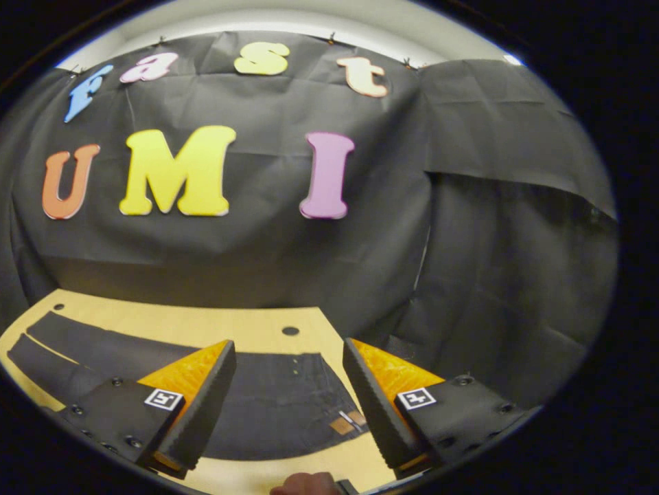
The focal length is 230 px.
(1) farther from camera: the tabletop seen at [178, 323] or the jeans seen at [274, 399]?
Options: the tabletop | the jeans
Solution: the tabletop
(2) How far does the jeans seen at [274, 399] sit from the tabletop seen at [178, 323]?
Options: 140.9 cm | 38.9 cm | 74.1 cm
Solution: 38.9 cm
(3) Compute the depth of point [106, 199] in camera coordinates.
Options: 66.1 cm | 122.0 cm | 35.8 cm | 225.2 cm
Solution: 35.8 cm
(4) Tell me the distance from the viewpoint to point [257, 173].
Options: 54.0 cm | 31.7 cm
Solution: 54.0 cm
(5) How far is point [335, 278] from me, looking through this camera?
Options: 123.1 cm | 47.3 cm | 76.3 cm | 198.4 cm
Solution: 76.3 cm
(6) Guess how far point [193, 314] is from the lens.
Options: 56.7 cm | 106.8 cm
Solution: 56.7 cm
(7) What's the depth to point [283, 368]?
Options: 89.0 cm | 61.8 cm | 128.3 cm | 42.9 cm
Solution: 42.9 cm
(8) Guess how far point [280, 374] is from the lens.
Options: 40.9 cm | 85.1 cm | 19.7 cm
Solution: 40.9 cm
